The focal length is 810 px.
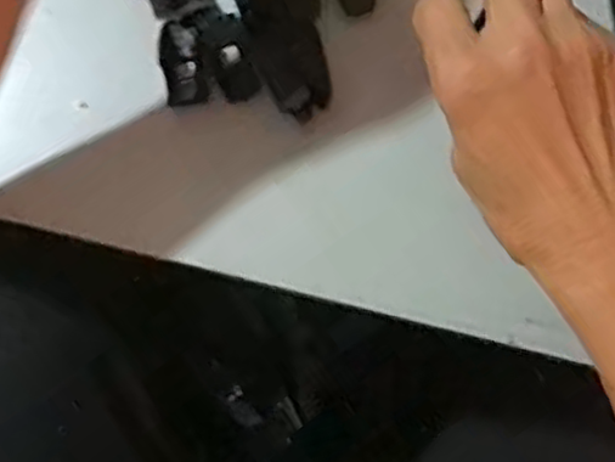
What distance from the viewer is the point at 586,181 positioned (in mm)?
274

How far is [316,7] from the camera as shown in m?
0.370

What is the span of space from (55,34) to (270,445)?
307 millimetres

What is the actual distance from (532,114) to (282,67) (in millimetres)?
130

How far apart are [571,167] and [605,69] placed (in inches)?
1.53

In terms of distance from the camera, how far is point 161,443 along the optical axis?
0.531m

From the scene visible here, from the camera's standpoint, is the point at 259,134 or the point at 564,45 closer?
the point at 564,45

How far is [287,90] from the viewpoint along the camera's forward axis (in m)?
0.361

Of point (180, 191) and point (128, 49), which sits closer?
point (180, 191)

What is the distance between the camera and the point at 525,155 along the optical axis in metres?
0.278

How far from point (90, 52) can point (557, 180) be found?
0.383 meters

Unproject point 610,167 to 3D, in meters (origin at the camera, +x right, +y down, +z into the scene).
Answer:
(0.105, -0.022, 0.274)

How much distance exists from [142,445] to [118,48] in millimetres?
264

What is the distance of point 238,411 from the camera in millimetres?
539

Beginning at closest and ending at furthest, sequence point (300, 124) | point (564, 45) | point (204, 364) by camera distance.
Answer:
point (564, 45) → point (300, 124) → point (204, 364)

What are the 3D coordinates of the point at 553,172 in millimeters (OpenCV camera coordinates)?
(85, -20, 276)

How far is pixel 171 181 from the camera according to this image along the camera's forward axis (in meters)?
0.361

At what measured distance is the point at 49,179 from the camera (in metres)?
0.362

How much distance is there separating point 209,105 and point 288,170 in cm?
4.7

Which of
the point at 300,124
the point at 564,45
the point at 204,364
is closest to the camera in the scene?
the point at 564,45

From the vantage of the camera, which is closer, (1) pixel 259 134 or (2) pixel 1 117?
(1) pixel 259 134

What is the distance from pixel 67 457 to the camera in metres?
0.518

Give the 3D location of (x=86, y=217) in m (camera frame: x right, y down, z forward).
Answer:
(-0.094, -0.006, 0.359)
